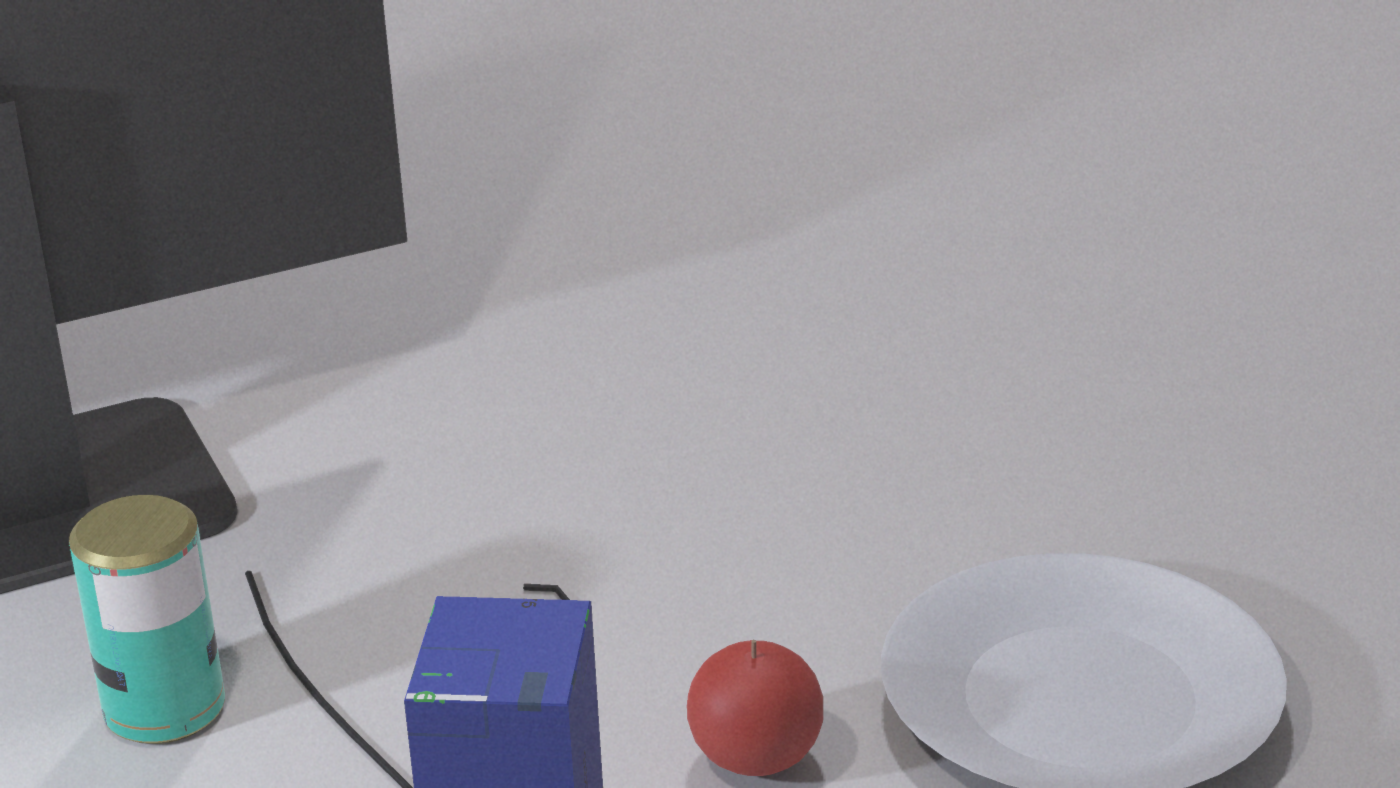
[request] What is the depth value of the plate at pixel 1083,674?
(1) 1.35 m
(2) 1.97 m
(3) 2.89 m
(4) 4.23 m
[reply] (1) 1.35 m
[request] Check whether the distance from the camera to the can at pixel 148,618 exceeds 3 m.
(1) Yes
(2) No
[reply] (2) No
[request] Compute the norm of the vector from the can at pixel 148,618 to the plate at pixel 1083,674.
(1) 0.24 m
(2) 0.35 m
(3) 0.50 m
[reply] (3) 0.50 m
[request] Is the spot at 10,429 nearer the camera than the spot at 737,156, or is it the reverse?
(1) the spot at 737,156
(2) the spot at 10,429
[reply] (2) the spot at 10,429
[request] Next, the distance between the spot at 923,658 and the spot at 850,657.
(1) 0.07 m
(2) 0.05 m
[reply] (2) 0.05 m
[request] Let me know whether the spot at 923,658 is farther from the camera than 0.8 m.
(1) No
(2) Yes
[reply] (2) Yes
